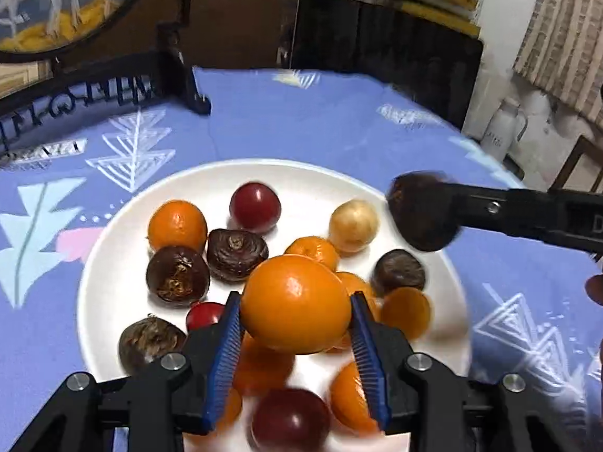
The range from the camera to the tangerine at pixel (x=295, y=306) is 100 millimetres.
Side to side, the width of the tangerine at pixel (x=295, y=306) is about 38 millimetres.
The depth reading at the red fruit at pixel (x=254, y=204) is 239 millimetres.
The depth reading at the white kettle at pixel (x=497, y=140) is 1243 millimetres.
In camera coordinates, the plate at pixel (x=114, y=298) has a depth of 176 millimetres.
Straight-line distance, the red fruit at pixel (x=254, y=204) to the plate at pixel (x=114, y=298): 121 millimetres.
